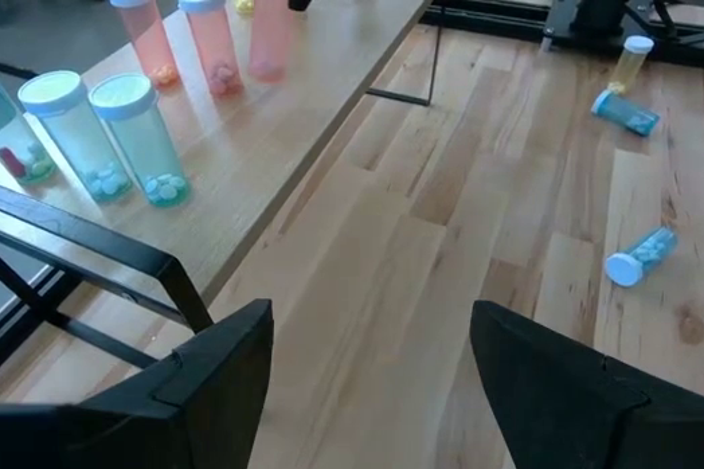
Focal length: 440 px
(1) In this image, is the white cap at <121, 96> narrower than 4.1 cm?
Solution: Yes.
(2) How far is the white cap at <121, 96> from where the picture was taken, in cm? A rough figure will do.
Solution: 19 cm.
